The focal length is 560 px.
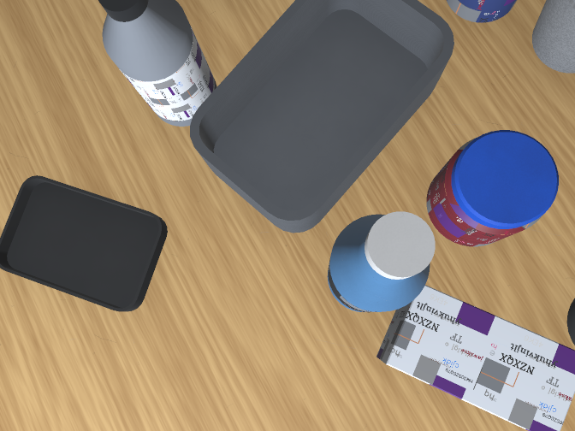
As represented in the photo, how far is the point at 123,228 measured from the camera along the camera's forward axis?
1.645 feet

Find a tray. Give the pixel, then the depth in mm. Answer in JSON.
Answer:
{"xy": [81, 244], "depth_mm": 501}

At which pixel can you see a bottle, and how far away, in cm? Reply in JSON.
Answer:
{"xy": [387, 256], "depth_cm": 25.8}

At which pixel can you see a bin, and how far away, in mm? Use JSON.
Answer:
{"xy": [319, 103], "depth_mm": 511}

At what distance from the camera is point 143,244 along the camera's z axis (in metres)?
0.498

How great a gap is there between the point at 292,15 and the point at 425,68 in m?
0.134

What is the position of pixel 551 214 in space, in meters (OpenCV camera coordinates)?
(0.221, -0.001, 0.486)

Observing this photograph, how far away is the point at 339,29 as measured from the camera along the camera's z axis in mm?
522

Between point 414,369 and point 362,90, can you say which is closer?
point 414,369

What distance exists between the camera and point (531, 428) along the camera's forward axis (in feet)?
1.281

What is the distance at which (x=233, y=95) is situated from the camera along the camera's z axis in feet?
1.544

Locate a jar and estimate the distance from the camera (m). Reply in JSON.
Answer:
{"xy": [492, 188], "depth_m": 0.394}

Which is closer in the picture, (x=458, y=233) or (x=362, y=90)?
(x=458, y=233)

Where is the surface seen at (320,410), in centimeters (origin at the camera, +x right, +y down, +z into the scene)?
(2.7, 16.1, 46.9)

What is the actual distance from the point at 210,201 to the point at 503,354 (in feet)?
0.873

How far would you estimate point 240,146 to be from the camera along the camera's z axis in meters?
0.508

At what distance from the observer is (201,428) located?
1.546 ft

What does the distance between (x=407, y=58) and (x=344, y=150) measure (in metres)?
0.102

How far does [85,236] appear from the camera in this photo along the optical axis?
0.502 metres

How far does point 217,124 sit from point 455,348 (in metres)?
0.262

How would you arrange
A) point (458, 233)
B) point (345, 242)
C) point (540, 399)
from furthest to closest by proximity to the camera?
1. point (458, 233)
2. point (540, 399)
3. point (345, 242)
